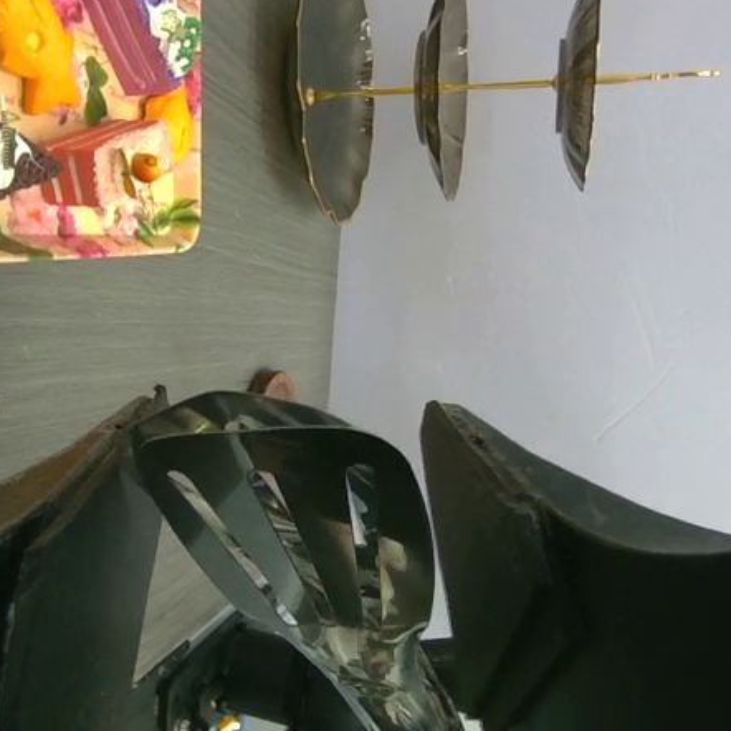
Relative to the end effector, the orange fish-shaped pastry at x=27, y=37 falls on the left.
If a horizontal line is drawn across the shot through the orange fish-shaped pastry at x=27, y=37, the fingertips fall below it.
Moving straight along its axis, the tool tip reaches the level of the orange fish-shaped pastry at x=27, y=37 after 0.18 m.
